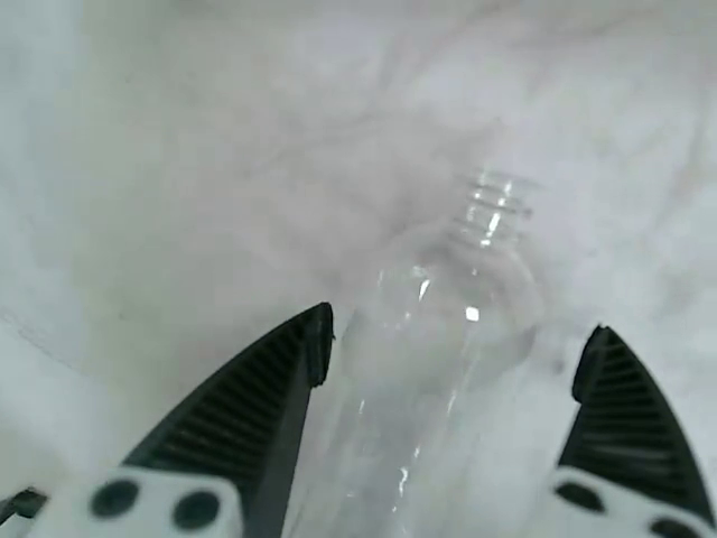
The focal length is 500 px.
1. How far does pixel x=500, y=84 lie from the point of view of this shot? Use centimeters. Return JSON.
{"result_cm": 12.4}
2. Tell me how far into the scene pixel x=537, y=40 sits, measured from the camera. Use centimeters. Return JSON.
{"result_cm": 12.1}
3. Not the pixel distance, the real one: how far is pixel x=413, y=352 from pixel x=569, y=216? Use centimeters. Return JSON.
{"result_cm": 5.6}
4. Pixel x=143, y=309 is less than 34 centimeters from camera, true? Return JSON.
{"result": true}
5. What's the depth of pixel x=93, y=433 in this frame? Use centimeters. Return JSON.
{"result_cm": 16.9}
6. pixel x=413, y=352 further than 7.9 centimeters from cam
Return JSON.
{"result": true}
